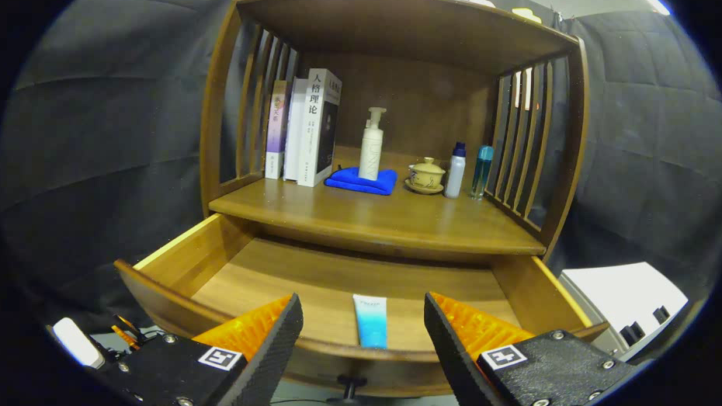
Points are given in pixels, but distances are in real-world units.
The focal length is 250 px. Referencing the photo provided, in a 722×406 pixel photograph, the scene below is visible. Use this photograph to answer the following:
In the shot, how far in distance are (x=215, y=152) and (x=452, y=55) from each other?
517 mm

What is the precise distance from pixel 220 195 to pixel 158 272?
19.0cm

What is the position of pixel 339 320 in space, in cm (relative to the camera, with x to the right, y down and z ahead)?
(-2.8, 17.6, 29.7)

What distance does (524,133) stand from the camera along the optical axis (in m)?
0.43

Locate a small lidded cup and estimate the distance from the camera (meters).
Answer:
[426,175], 0.517 meters

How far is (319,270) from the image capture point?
0.40 m

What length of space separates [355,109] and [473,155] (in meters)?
0.33

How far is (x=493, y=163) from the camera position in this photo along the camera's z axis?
55.3 centimetres

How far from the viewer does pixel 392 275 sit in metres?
0.40

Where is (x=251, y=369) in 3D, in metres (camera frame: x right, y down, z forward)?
(-0.038, 0.068, 0.064)

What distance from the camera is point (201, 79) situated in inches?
29.47

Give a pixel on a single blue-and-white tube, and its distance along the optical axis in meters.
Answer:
(369, 320), 0.292 meters

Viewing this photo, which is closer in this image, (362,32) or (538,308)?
(538,308)

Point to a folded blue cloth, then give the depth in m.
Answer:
[357,184], 0.510 m

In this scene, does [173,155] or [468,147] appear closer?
[468,147]

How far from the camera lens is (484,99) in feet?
1.81

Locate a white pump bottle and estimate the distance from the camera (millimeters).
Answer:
[372,144], 524 millimeters

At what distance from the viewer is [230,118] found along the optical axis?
2.598ft

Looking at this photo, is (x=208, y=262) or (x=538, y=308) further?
(x=208, y=262)

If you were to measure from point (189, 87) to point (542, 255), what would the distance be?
3.926 ft

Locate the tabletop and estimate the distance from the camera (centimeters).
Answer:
(370,216), 38.5 centimeters

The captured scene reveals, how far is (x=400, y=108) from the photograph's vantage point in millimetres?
589
